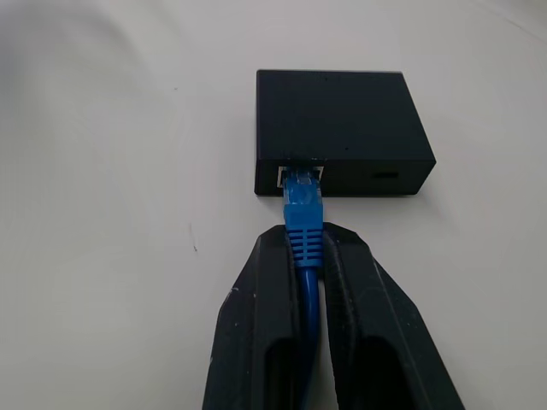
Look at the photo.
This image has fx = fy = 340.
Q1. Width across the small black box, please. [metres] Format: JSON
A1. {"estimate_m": 0.054}

